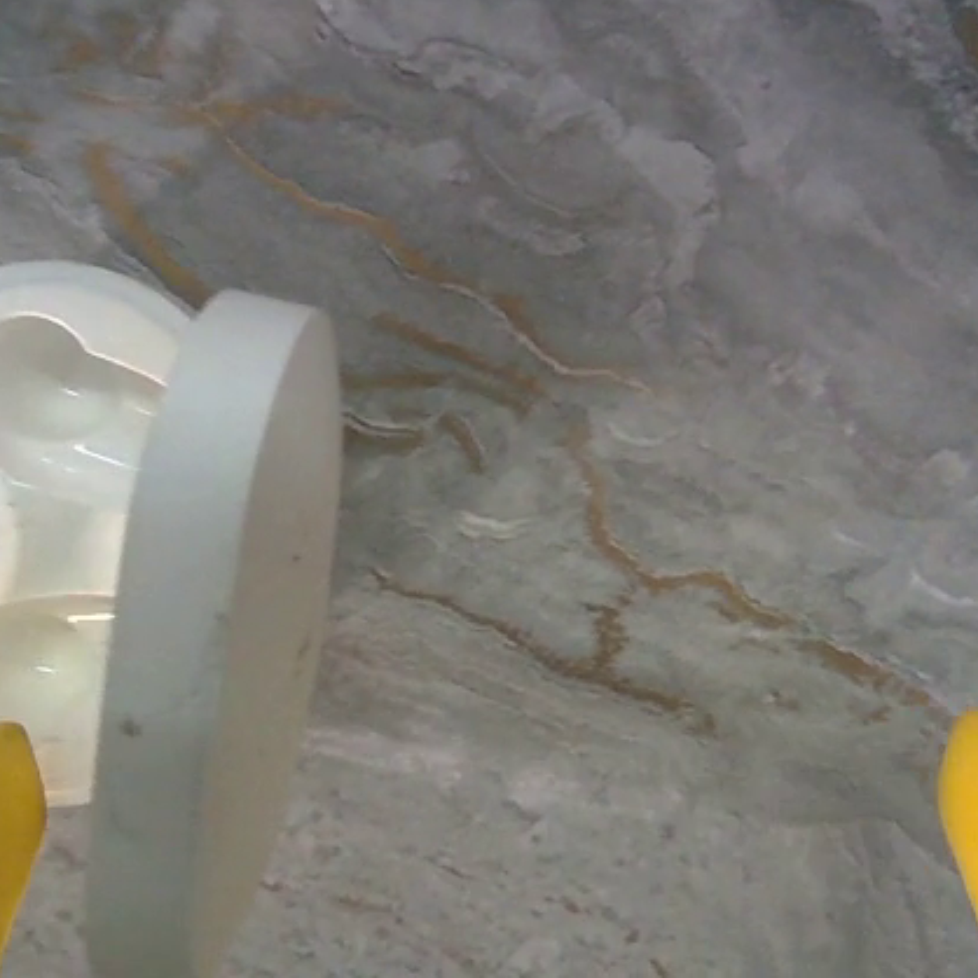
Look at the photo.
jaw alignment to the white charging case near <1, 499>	Left: 53 millimetres, then up: 22 millimetres
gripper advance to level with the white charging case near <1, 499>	15 millimetres
